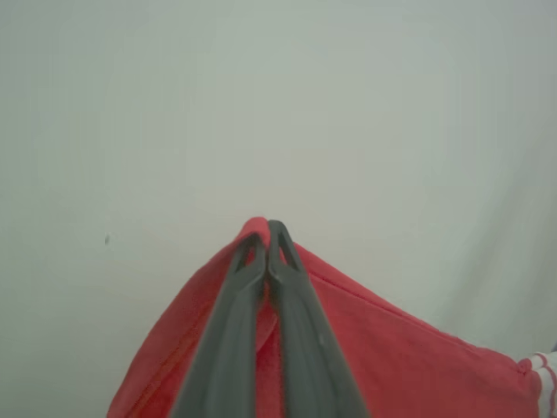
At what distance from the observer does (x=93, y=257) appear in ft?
0.895

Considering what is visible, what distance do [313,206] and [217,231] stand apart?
0.162 meters

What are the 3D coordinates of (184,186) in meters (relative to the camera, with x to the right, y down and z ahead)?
(-0.104, -0.026, 0.302)

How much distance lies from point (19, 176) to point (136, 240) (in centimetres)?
12.0

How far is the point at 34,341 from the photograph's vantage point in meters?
0.260

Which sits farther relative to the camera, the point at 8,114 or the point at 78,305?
the point at 78,305

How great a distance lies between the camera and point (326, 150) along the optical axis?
1.309ft

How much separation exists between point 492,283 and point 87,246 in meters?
0.835

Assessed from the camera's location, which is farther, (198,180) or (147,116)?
(198,180)

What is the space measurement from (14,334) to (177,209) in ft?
0.697

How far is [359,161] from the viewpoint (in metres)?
0.452

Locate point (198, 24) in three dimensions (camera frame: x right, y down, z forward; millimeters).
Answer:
(-88, -205, 306)

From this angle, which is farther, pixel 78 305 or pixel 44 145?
pixel 78 305

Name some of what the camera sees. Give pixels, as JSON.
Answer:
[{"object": "garment", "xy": [375, 353]}]

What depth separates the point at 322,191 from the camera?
0.434m

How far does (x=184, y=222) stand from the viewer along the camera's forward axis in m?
0.312

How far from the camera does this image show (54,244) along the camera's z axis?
0.253 metres

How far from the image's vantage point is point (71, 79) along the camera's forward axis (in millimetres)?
232
